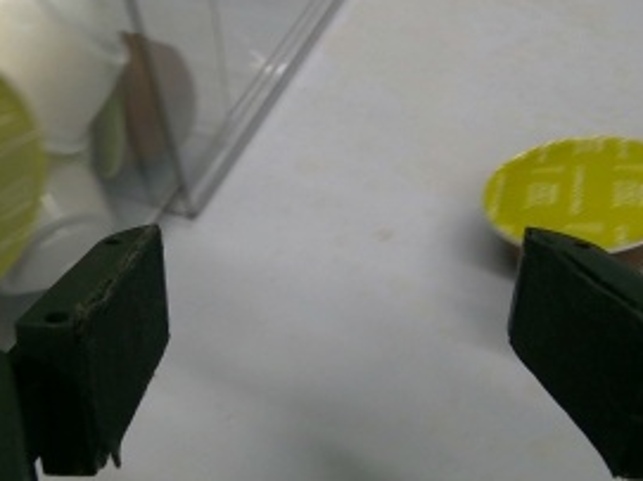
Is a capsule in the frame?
Yes

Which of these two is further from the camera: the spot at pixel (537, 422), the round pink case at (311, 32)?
I can't tell, because I don't see any round pink case.

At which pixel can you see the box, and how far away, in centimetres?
(186, 88), 18.3cm

